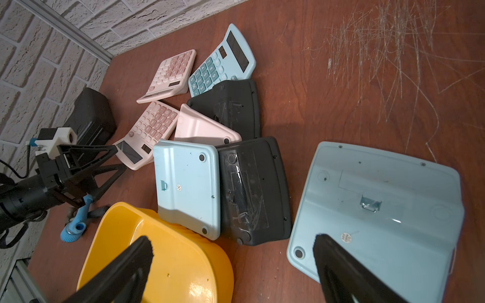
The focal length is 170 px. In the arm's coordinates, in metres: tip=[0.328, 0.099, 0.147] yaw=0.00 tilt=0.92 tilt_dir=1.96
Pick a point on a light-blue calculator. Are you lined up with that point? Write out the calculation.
Light-blue calculator: pixel (380, 204)
Going straight down, the gripper lands at: (282, 231)
Offset right in the image ≈ 0.097 m
Offset up in the image ≈ 0.026 m
Image right, in the arm's axes = (cos(yaw), sin(yaw)) = (cos(0.00), sin(0.00)) = (1.000, 0.000)
Image up, in the arm's axes = (-sin(yaw), cos(yaw)) = (0.000, 1.000)
Move = offset right × image right + offset up × image up = 0.097 × (1.000, 0.000) + 0.026 × (0.000, 1.000) = (0.097, 0.026) m
Target = tip + move = (0.328, 0.099) + (0.097, 0.026) = (0.425, 0.125) m
Distance to move = √(0.097² + 0.026²) = 0.100 m
Lined up (within 0.02 m)? 0.100 ≥ 0.02, so no
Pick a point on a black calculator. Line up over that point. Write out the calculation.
Black calculator: pixel (252, 191)
Going straight down, the gripper lands at: (282, 231)
Offset right in the image ≈ -0.024 m
Offset up in the image ≈ 0.041 m
Image right, in the arm's axes = (cos(yaw), sin(yaw)) = (cos(0.00), sin(0.00)) = (1.000, 0.000)
Image up, in the arm's axes = (-sin(yaw), cos(yaw)) = (0.000, 1.000)
Move = offset right × image right + offset up × image up = -0.024 × (1.000, 0.000) + 0.041 × (0.000, 1.000) = (-0.024, 0.041) m
Target = tip + move = (0.328, 0.099) + (-0.024, 0.041) = (0.304, 0.140) m
Distance to move = √((-0.024)² + 0.041²) = 0.048 m
Already lined up (within 0.02 m)? 0.048 ≥ 0.02, so no
